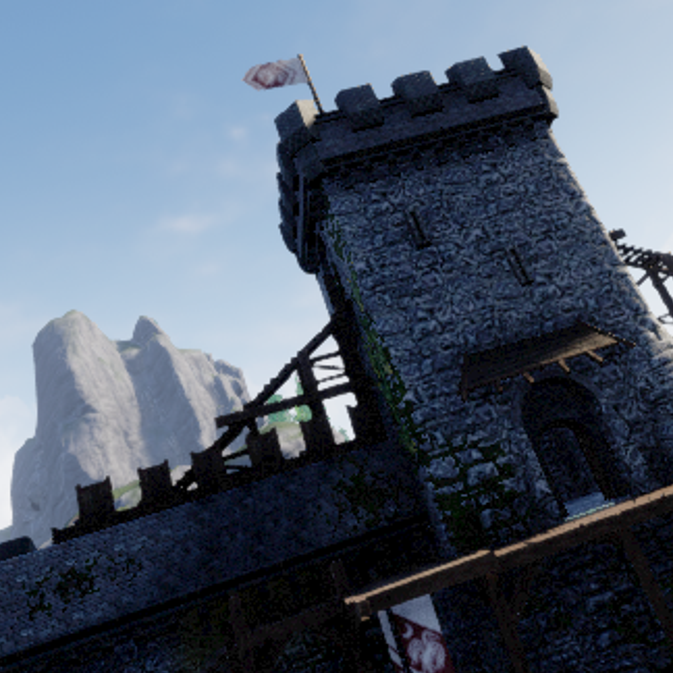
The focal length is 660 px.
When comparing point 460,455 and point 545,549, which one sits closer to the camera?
point 545,549

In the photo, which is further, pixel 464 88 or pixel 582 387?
pixel 464 88

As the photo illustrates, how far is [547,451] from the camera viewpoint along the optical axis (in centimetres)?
3137

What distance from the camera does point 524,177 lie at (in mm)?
26054

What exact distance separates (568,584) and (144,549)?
13081 mm

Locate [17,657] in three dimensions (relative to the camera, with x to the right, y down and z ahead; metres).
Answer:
(-9.57, 9.25, 21.67)

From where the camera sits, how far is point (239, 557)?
917 inches

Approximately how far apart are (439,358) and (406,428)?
2647mm

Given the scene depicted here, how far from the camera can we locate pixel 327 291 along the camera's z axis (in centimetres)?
3116

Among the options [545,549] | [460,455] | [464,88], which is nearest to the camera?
[545,549]

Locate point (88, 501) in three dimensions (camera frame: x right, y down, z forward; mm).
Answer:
(-8568, 5399, 24001)

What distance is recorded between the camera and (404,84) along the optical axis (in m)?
25.8

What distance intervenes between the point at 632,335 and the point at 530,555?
30.6ft

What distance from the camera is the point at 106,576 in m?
22.6

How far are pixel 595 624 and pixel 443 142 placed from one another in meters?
16.7

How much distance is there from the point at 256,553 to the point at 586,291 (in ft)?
48.1

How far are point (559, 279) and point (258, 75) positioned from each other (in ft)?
50.1

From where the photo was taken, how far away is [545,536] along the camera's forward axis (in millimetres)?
20124

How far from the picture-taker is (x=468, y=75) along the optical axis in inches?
1027

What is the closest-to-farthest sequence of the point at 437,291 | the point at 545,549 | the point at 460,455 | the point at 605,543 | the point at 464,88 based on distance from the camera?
the point at 545,549
the point at 605,543
the point at 460,455
the point at 437,291
the point at 464,88

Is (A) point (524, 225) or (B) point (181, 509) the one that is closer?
(B) point (181, 509)

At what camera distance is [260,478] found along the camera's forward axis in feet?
82.1

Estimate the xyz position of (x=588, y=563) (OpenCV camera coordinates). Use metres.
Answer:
(7.48, 6.45, 21.95)
